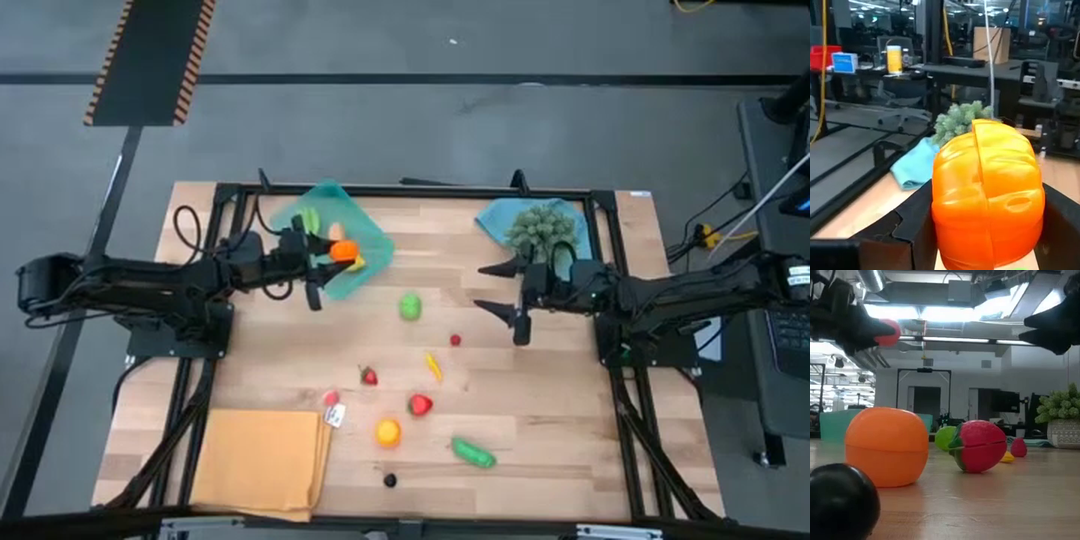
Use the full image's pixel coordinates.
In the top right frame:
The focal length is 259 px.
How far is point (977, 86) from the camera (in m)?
0.999
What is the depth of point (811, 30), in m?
3.328
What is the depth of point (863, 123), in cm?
321.8
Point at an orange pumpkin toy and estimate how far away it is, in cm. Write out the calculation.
Location: (988, 199)
Edge pixels: (931, 202), (1044, 202)
Apparent size = 1044 - 931 = 113 px
True size ≈ 3.5 cm
Depth = focal length × true size / apparent size = 259 × 3.5 / 113 = 8.0 cm
